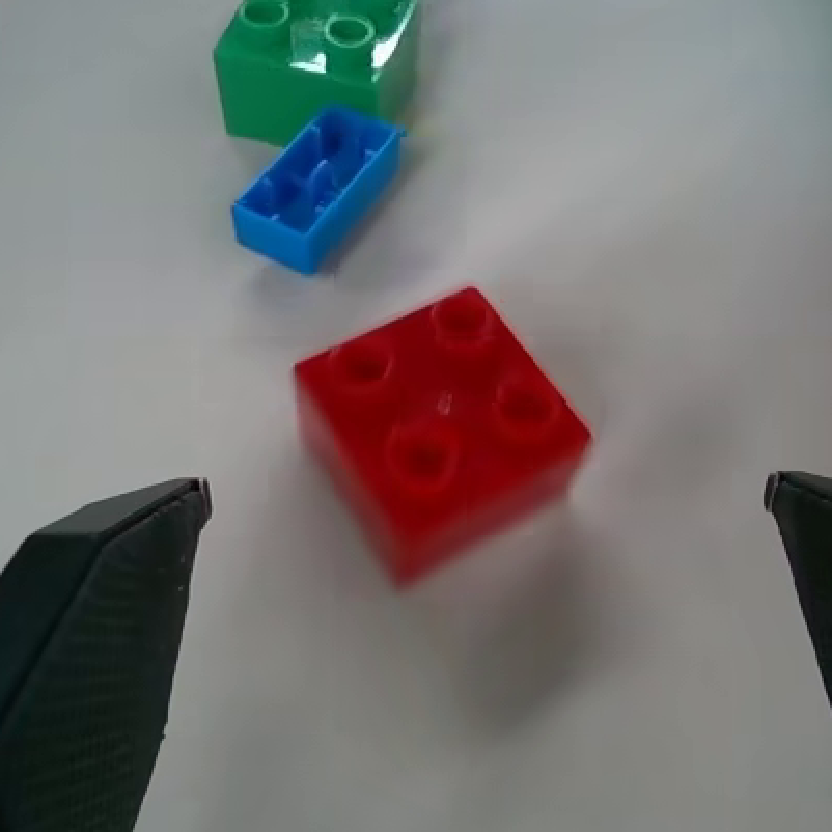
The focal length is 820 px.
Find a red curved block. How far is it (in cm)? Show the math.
Location: (436, 424)
Endpoints: (385, 324), (498, 527)
Size in pixels = √((498 − 385)² + (527 − 324)²) = 232 px
Real size ≈ 3.5 cm
Depth = focal length × real size ÷ size in pixels = 820 × 3.5 ÷ 232 = 12.4 cm
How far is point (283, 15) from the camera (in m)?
0.155
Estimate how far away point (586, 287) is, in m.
0.161
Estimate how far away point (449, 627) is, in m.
0.125
